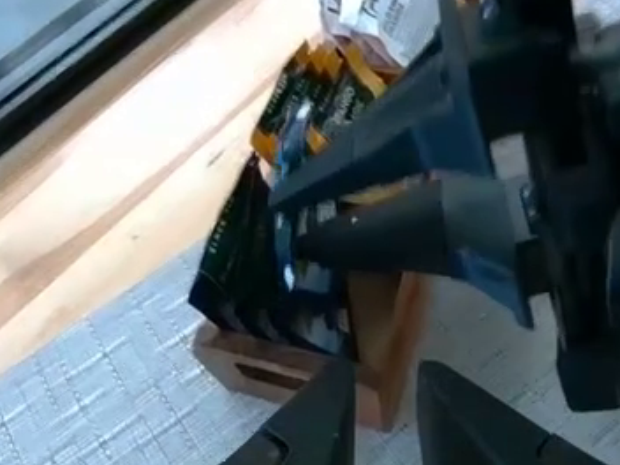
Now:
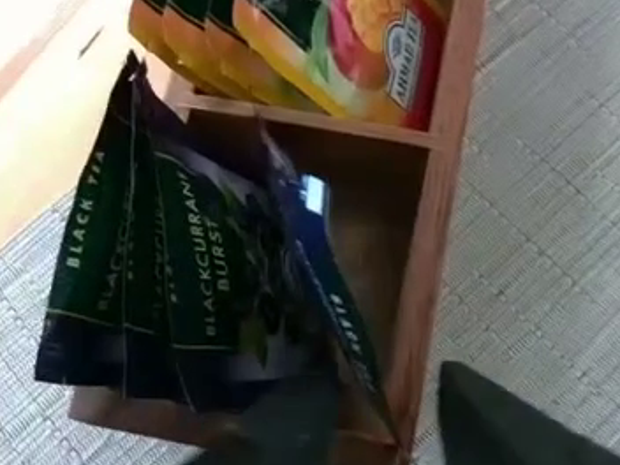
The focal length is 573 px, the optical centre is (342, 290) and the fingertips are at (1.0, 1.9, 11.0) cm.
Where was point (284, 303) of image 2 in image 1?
[324, 299]
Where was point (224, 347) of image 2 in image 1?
[291, 308]
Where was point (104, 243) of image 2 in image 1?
[229, 244]
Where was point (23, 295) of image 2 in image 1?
[153, 308]
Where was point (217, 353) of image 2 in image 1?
[284, 314]
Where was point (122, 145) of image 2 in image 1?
[245, 195]
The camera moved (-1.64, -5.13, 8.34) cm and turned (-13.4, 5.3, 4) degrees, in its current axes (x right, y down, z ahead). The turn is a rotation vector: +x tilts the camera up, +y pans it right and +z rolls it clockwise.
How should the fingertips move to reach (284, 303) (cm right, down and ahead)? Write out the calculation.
Match in image 1: (324, 299)
Lens distortion: small
With the camera's turn undone = (324, 299) rotated by (13.4, -5.3, -4) degrees = (265, 166)
Disparity in y = 166 - 303 = -137 px
Pixels from centre = 166 - 290 = -124 px
Depth = (focal length * move down - pixels from centre * move ahead) / disparity = (573 * (-5.13) - (-124) * 8.34) / (-137) = (-2939.49 - (-1034.16)) / (-137) = -1905.33 / (-137) = 13.9 cm
Right of the camera = (x - centre x) * depth / focal length = (284 - 342) * 13.9 / 573 = -1.4 cm
Down from the camera = (y - centre y) * depth / focal length = (303 - 290) * 13.9 / 573 = 0.3 cm
From the fingertips = (right, down, depth) - fingertips = (-1.4, 0.3, 13.9) - (1.0, 1.9, 11.0) = (-2.4, -1.6, 2.9) cm
If I closed now, would that point be between the fingertips? no
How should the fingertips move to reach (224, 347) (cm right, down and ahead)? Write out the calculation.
Match in image 1: (291, 308)
Lens distortion: small
With the camera's turn undone = (291, 308) rotated by (13.4, -5.3, -4) degrees = (232, 177)
Disparity in y = 177 - 347 = -170 px
Pixels from centre = 177 - 290 = -113 px
Depth = (focal length * move down - pixels from centre * move ahead) / disparity = (573 * (-5.13) - (-113) * 8.34) / (-170) = (-2939.49 - (-942.42)) / (-170) = -1997.07 / (-170) = 11.7 cm
Right of the camera = (x - centre x) * depth / focal length = (224 - 342) * 11.7 / 573 = -2.4 cm
Down from the camera = (y - centre y) * depth / focal length = (347 - 290) * 11.7 / 573 = 1.2 cm
From the fingertips = (right, down, depth) - fingertips = (-2.4, 1.2, 11.7) - (1.0, 1.9, 11.0) = (-3.4, -0.7, 0.7) cm
If I closed now, would that point be between the fingertips? maybe
